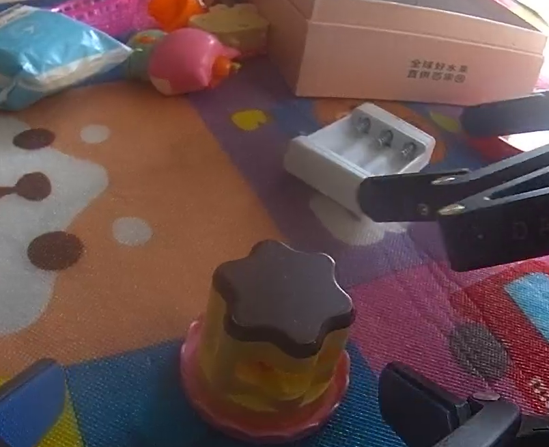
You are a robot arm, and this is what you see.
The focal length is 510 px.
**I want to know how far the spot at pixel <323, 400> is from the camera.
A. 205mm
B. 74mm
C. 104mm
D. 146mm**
D.

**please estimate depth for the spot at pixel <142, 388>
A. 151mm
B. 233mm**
A.

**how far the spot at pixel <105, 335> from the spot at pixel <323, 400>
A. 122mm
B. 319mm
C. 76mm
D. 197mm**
C.

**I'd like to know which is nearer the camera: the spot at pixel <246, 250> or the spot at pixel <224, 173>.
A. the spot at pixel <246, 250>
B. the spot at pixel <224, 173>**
A.

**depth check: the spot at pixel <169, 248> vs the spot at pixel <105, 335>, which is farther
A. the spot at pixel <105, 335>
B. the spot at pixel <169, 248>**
B.

